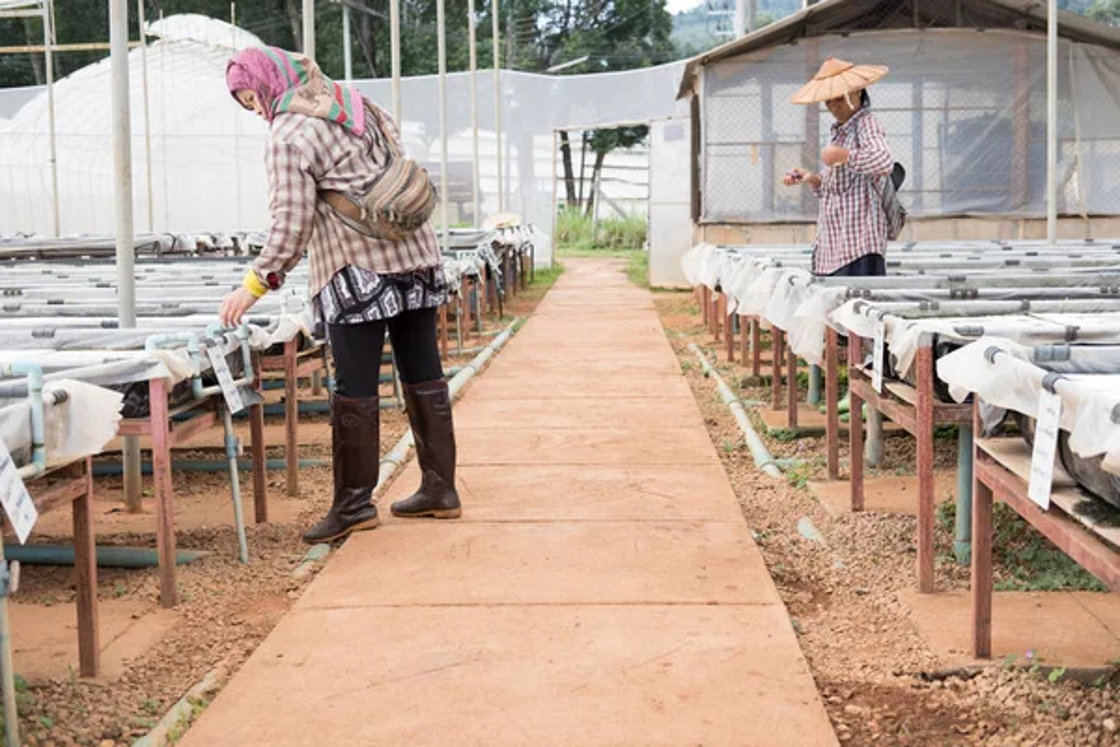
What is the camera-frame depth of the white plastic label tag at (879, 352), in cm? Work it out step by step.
Edge pixels: (879, 321), (876, 392)
Physical size across the line of sight ≈ 21.8 cm
Size in pixels = √((879 − 876)² + (392 − 321)²) = 71 px
Focal length ≈ 1370 px
Depth = focal length × physical size ÷ size in pixels = 1370 × 21.8 ÷ 71 = 420.6 cm
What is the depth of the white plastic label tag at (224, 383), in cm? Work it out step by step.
Edge pixels: (212, 344), (238, 412)
Physical size across the line of sight ≈ 22.1 cm
Size in pixels = √((238 − 212)² + (412 − 344)²) = 73 px
Depth = focal length × physical size ÷ size in pixels = 1370 × 22.1 ÷ 73 = 414.8 cm
